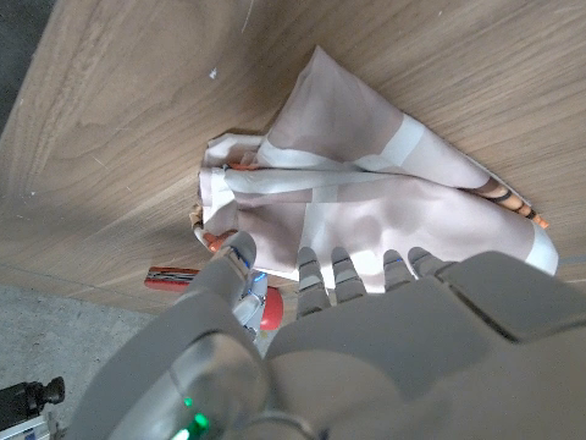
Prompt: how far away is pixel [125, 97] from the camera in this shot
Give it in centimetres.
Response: 18.5 cm, roughly.

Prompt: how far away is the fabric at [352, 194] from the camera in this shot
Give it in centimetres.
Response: 19.3 cm, roughly.

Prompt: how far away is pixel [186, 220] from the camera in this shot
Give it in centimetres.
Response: 32.5 cm, roughly.

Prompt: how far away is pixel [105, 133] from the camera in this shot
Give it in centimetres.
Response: 21.6 cm, roughly.

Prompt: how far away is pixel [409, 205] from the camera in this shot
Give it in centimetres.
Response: 19.3 cm, roughly.

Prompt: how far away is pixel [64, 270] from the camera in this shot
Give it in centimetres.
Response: 56.0 cm, roughly.

